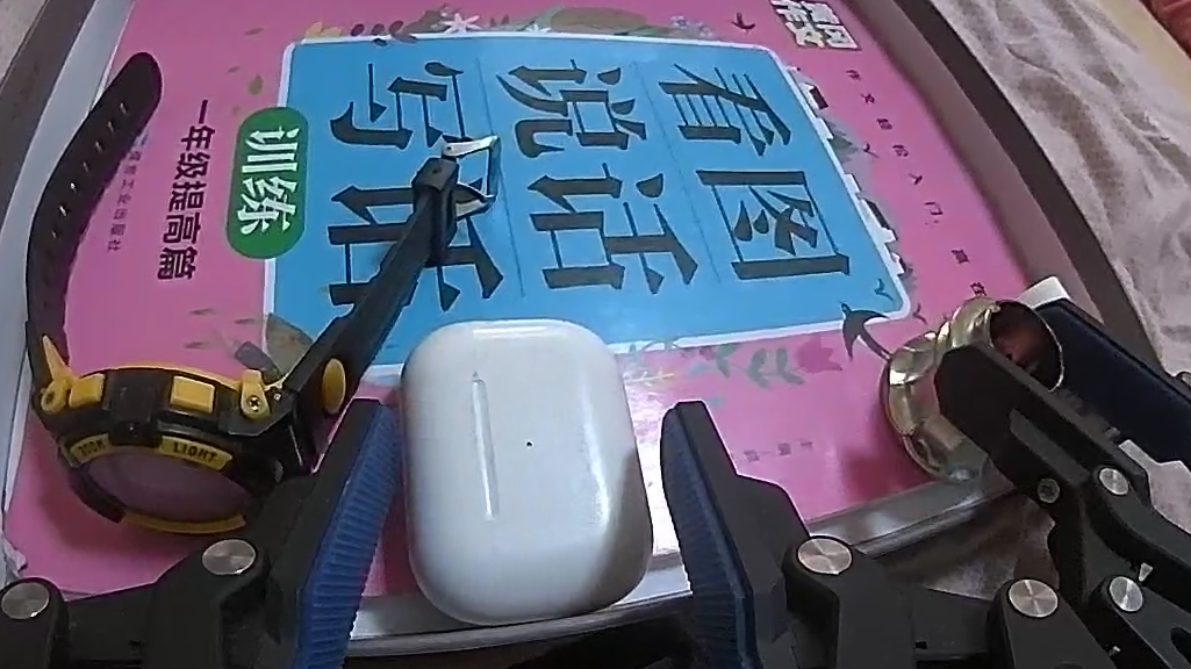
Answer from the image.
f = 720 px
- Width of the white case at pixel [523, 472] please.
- about 4.1 centimeters
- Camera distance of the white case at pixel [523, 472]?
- about 11.7 centimeters
